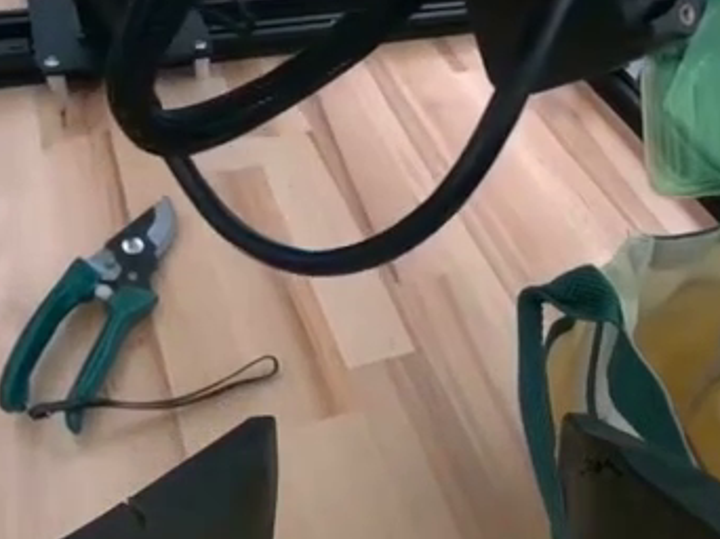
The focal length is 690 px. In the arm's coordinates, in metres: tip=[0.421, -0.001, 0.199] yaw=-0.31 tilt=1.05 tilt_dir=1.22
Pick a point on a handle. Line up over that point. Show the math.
Handle: at (76, 283)
Spot straight below the gripper: below the image
Gap right in the image: about -0.151 m
Gap up in the image: about 0.199 m
Image right, in the arm's axes = (cos(yaw), sin(yaw)) = (cos(-0.31), sin(-0.31)) = (0.952, -0.305)
Image up, in the arm's axes = (-sin(yaw), cos(yaw)) = (0.305, 0.952)
Move = gap right * image right + gap up * image up = -0.151 * (0.952, -0.305) + 0.199 * (0.305, 0.952) = (-0.083, 0.236) m
Target = tip + move = (0.421, -0.001) + (-0.083, 0.236) = (0.338, 0.235) m
Distance to move = sqrt((-0.083)^2 + 0.236^2) = 0.250 m
Lined up before moving (within 0.02 m)? 0.250 >= 0.02, so no
